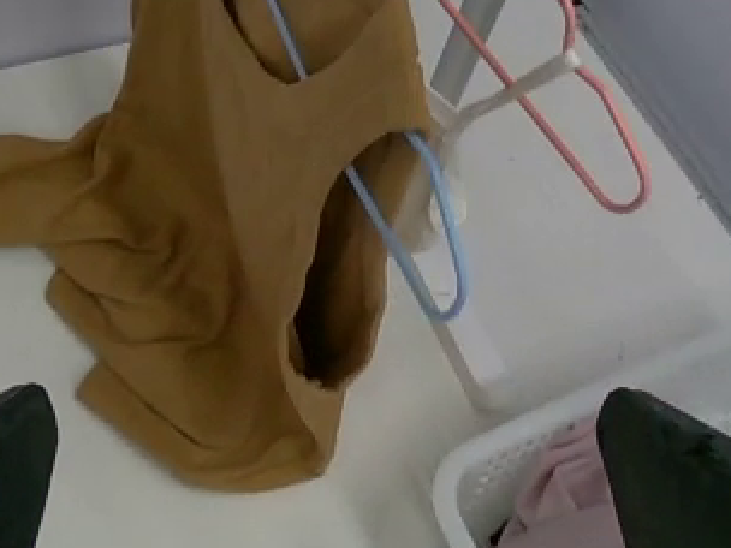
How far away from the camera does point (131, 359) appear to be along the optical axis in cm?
62.7

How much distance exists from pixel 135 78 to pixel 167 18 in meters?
0.081

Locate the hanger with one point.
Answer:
[450,236]

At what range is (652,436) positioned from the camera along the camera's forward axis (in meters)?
0.130

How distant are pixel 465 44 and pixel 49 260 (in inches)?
12.86

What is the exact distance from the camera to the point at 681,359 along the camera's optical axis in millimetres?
625

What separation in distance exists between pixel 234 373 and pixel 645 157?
1.476 ft

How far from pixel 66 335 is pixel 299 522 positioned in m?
0.205

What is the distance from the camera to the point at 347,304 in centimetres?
48.2

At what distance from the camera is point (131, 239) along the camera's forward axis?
2.222ft

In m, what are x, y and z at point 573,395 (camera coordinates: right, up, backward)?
(0.132, -0.077, -0.596)

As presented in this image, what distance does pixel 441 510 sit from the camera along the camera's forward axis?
1.761 ft

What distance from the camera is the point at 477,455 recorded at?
554 millimetres

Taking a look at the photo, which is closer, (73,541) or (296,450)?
(73,541)

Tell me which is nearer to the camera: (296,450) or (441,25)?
(296,450)

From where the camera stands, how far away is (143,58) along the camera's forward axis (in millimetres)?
634

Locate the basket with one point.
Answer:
[729,383]

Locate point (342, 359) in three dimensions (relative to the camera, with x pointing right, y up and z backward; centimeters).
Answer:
(-1.2, -4.4, -48.6)

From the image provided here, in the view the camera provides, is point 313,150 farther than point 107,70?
No
